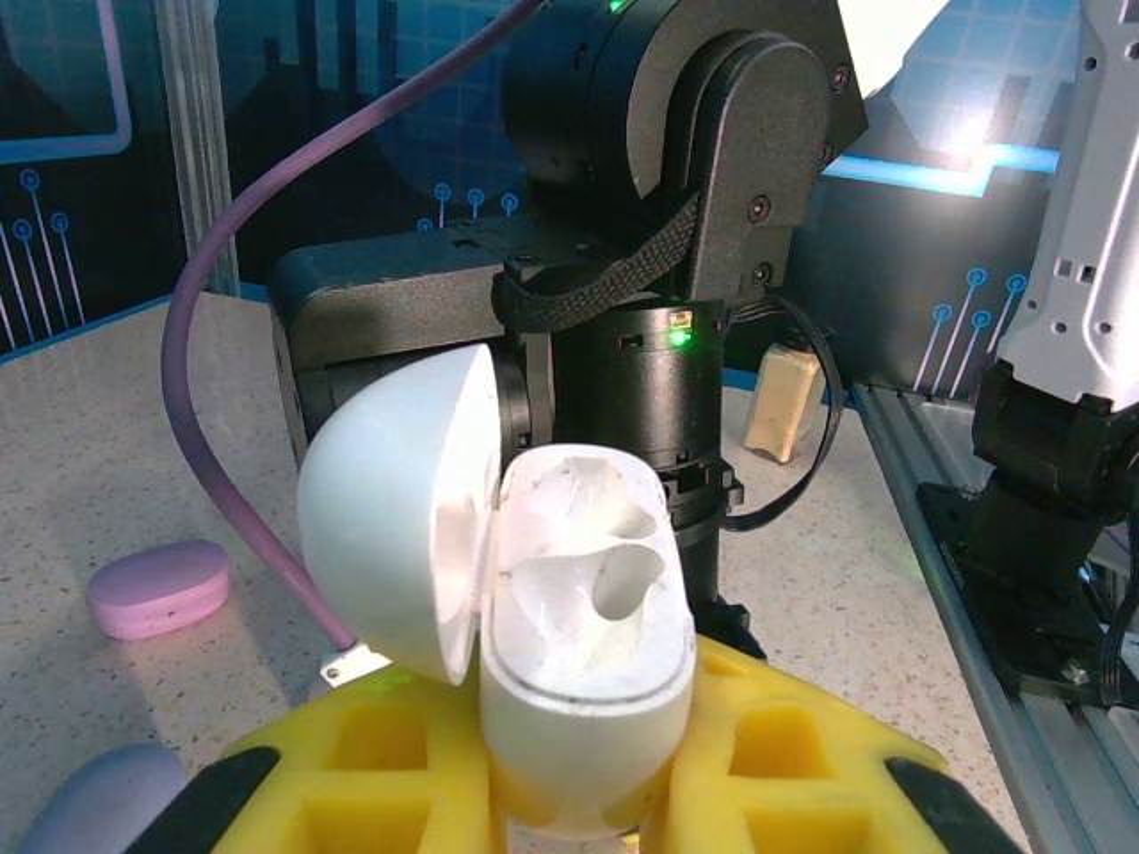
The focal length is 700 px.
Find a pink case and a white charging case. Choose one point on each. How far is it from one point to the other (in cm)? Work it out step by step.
Pink case: pixel (161, 589), depth ≈ 31.5 cm
White charging case: pixel (588, 669), depth ≈ 5.8 cm
Gap in the image plane ≈ 19.7 cm
Depth gap = 31.5 − 5.8 = 25.7 cm
Straight-line distance = √(gap in the image plane² + depth gap²) = √(19.7² + 25.7²) = 32.4 cm
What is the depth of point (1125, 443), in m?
0.34
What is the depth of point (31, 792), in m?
0.25
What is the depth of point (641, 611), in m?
0.07
